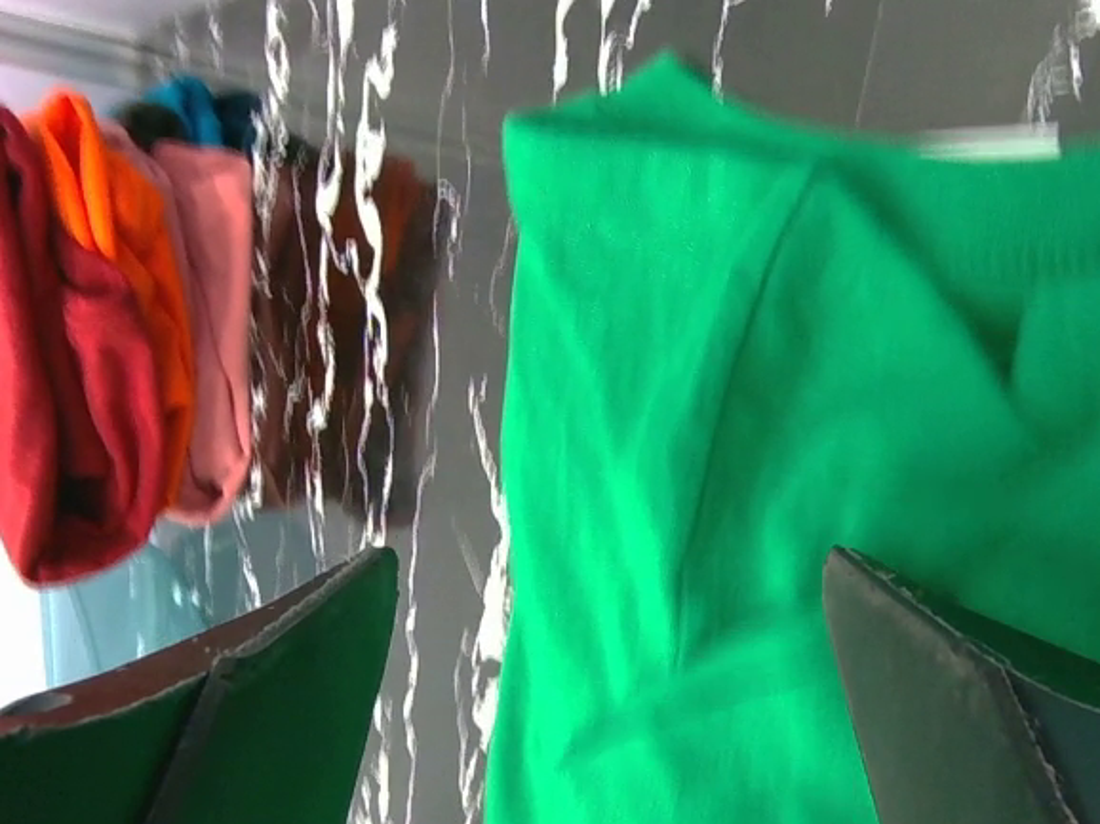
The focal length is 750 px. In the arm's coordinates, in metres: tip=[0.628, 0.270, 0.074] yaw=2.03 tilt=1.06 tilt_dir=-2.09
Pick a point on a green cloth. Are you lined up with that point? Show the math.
Green cloth: pixel (796, 341)
Where the gripper would land, going straight down: (718, 540)
Offset right in the picture: about 0.018 m
Offset up in the picture: about 0.045 m
Picture right, in the arm's axes = (cos(yaw), sin(yaw)) = (cos(2.03), sin(2.03)) = (-0.443, 0.896)
Picture up, in the arm's axes = (-sin(yaw), cos(yaw)) = (-0.896, -0.443)
Move = offset right * picture right + offset up * picture up = 0.018 * (-0.443, 0.896) + 0.045 * (-0.896, -0.443) = (-0.048, -0.004) m
Target = tip + move = (0.628, 0.270) + (-0.048, -0.004) = (0.580, 0.266) m
Distance to move = sqrt((-0.048)^2 + (-0.004)^2) = 0.048 m
Lined up (within 0.02 m)? 0.048 >= 0.02, so no
